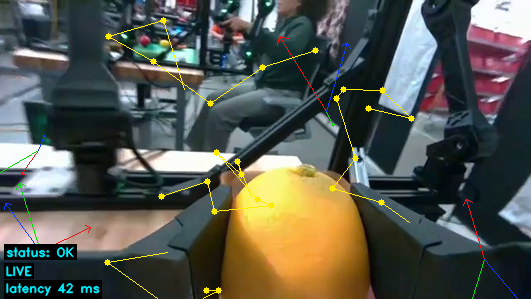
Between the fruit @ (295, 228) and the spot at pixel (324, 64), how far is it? 1.76 metres
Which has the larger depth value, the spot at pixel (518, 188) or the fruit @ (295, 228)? the spot at pixel (518, 188)
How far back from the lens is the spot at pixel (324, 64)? 1.70 metres
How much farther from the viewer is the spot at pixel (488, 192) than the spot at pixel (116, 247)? 1.49 metres
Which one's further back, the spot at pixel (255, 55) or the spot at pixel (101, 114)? the spot at pixel (255, 55)
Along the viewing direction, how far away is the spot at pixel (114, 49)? 1.34 metres
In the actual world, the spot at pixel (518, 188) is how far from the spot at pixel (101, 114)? 2.20 metres
